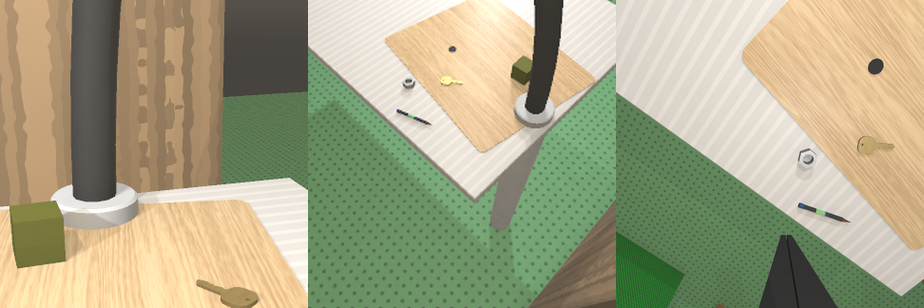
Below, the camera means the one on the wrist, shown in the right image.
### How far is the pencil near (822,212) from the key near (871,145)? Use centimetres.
13.2cm

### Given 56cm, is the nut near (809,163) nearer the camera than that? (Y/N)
Y

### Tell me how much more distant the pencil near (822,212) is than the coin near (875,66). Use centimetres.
5.7cm

